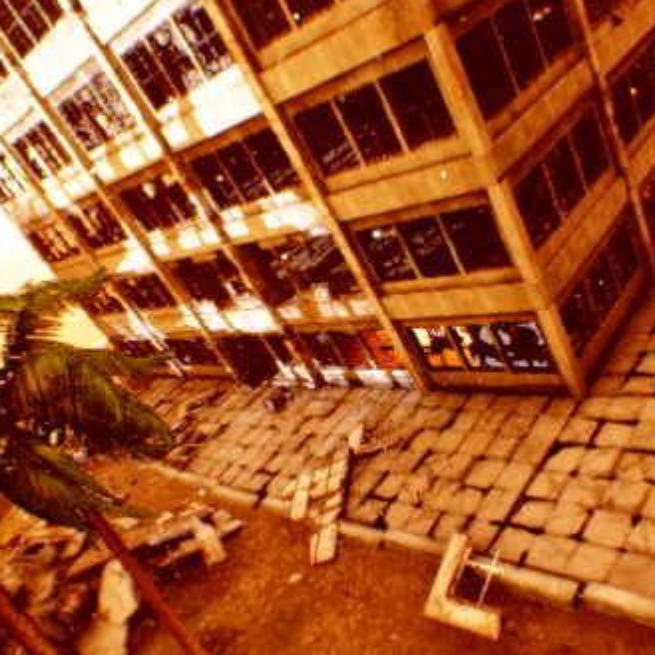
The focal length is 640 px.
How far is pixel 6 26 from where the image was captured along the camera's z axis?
71.4 feet

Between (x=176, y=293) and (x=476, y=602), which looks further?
(x=176, y=293)

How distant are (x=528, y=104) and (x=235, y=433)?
48.0 ft

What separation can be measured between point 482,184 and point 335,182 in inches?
166

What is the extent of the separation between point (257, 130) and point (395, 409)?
330 inches

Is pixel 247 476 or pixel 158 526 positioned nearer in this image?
pixel 158 526

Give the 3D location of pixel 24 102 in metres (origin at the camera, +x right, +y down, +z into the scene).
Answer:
(-9.67, -7.17, 23.13)

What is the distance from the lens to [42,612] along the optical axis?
17175mm

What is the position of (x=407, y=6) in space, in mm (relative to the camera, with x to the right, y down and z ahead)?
(1477, -5572, 11735)

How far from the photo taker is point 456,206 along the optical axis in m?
13.8

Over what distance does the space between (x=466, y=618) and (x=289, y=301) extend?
40.3 feet

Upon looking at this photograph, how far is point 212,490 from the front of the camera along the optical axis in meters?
19.9

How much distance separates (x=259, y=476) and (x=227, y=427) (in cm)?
418

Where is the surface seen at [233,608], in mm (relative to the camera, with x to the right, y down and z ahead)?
(-2154, 6632, 14770)

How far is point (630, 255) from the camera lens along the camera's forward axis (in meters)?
16.9

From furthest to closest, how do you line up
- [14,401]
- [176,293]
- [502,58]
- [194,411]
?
[194,411]
[176,293]
[502,58]
[14,401]

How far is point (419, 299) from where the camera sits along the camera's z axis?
16.3 m

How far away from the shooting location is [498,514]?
1289 centimetres

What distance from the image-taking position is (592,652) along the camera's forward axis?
31.2 feet

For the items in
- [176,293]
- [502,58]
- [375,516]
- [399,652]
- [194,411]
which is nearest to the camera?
[399,652]

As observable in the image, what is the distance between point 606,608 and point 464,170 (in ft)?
28.4

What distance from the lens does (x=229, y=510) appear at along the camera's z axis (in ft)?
61.6

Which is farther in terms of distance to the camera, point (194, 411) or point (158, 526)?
point (194, 411)
